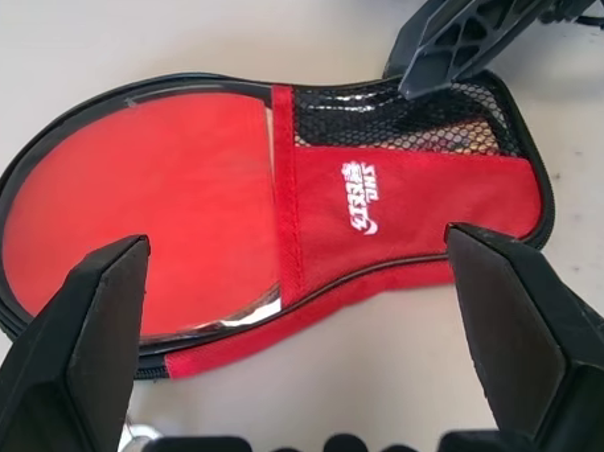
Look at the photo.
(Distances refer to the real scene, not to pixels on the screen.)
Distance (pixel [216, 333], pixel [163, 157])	4.4 in
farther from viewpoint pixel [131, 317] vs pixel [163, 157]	pixel [163, 157]
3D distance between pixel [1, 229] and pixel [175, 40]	7.3 in
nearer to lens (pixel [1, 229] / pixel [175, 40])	pixel [1, 229]
